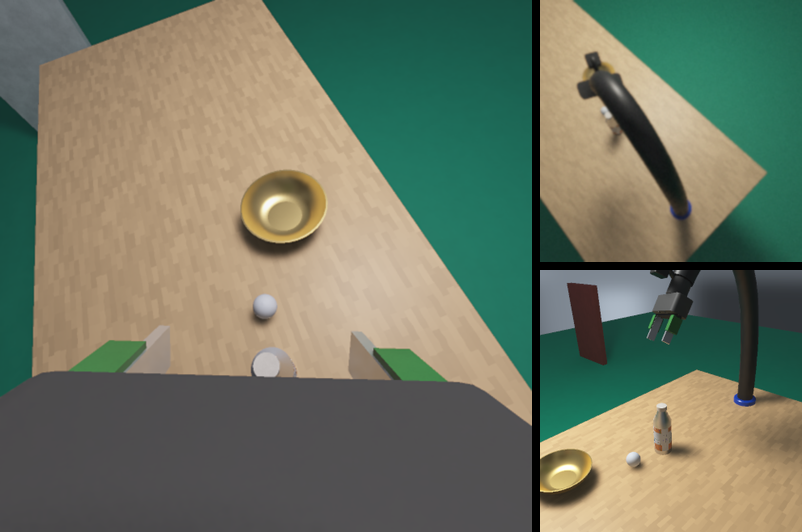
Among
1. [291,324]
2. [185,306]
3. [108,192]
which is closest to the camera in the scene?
[291,324]

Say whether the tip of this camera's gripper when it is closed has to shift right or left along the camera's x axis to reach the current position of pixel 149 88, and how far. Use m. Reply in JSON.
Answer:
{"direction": "left", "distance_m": 0.339}

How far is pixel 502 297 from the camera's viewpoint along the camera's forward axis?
44.29 inches

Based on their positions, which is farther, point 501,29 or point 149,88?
point 501,29

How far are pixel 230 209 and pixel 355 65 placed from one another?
1749 millimetres

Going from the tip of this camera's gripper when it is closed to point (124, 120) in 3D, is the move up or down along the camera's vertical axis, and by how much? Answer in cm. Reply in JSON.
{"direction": "up", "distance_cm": 44.7}

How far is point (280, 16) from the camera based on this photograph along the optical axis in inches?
83.46

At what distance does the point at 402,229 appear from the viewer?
0.543 m

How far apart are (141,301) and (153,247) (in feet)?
0.390

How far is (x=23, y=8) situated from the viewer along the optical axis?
1.352 meters

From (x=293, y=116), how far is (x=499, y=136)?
1341mm

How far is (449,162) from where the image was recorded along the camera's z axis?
140.6 centimetres

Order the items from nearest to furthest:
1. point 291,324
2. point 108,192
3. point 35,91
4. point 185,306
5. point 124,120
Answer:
point 291,324 → point 185,306 → point 108,192 → point 124,120 → point 35,91

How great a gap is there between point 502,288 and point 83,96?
1634 millimetres

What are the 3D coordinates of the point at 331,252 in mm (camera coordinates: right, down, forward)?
(124, -24, 544)

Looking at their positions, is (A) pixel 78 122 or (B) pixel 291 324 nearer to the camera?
(B) pixel 291 324

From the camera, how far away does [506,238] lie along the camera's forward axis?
1.216 metres

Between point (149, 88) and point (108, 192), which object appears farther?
point (149, 88)

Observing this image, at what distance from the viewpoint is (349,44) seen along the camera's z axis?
1880 millimetres

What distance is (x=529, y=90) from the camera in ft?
4.963

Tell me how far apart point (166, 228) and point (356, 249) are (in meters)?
0.399

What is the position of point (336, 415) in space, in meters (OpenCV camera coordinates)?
(0.015, 0.031, 0.060)

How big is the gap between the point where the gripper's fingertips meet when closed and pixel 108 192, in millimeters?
694

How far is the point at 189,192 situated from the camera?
65.4 cm

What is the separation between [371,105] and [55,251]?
5.606 feet

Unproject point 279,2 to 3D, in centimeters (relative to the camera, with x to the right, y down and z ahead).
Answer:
(10.5, -201.1, 219.3)

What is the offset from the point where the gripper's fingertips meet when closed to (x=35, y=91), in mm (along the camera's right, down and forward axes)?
(-1321, -1046, 1495)
